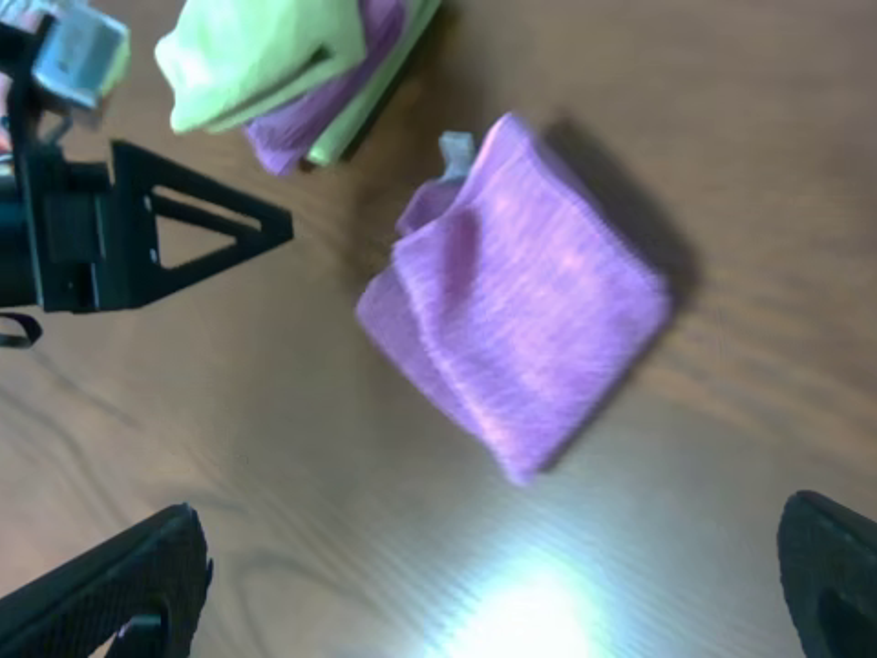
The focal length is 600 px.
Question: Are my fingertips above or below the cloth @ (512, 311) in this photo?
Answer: In the photo, the fingertips are below the cloth @ (512, 311).

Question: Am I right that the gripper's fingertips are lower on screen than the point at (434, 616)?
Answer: No.

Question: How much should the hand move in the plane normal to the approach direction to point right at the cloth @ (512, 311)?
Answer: In gripper coordinates, pointing the fingers straight at the cloth @ (512, 311) calls for a shift of 1.7 cm right and 5.1 cm down.

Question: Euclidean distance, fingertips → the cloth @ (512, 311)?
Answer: The cloth @ (512, 311) sits 22.2 cm from the gripper's fingertips.

